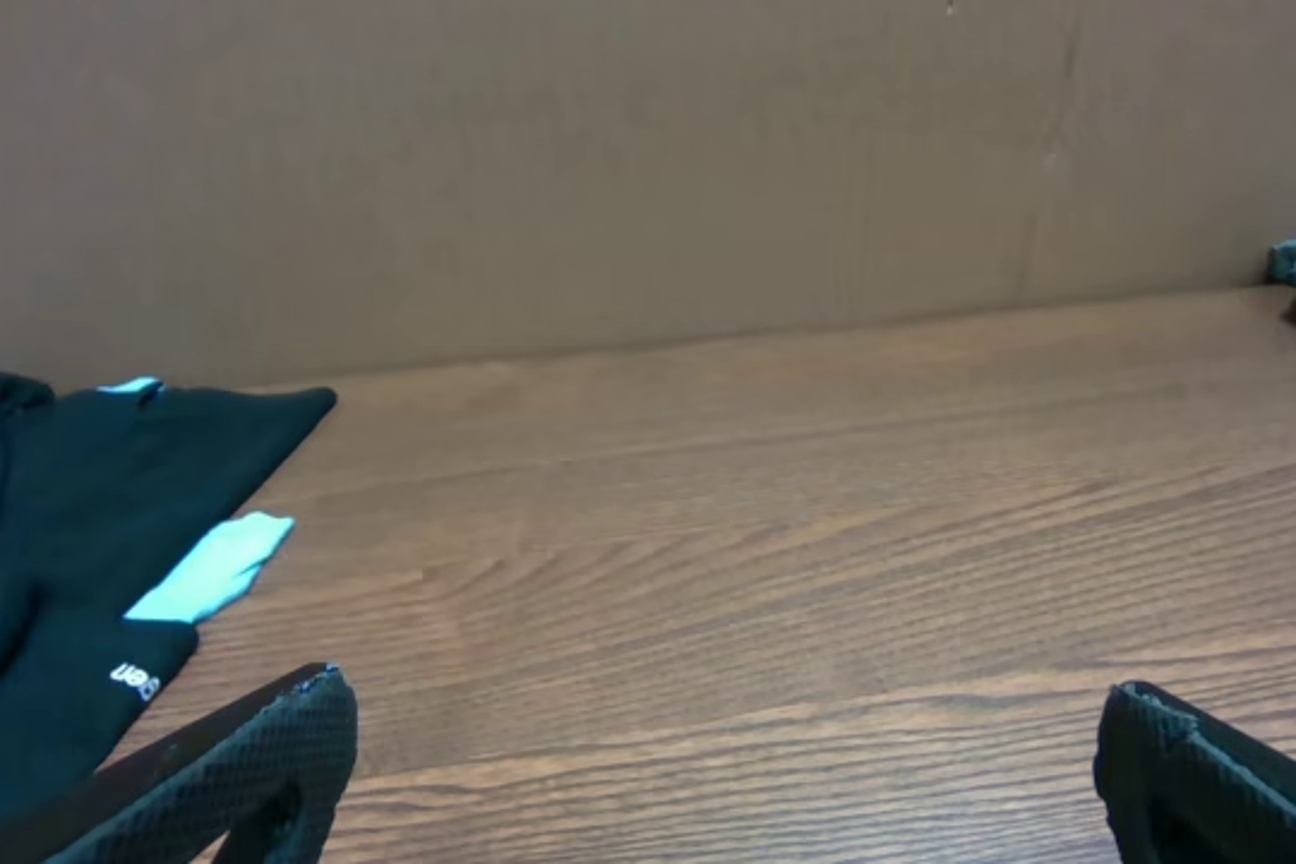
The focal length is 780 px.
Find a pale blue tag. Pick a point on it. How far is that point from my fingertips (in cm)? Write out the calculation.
Where the fingertips would meet: at (725, 710), depth ≈ 9.5 cm
Pale blue tag: at (210, 570), depth ≈ 38.9 cm
Forward = object depth - fingertip depth = 38.9 - 9.5 = 29.4 cm
Right of the fingertips ≈ -26.3 cm
Down from the fingertips ≈ 3.5 cm
Straight-line distance = sqrt(forward^2 + right^2 + down^2) = sqrt(29.4^2 + (-26.3)^2 + 3.5^2) = 39.6 cm
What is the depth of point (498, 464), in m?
0.481
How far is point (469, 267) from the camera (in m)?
0.574
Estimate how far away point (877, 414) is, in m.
0.517
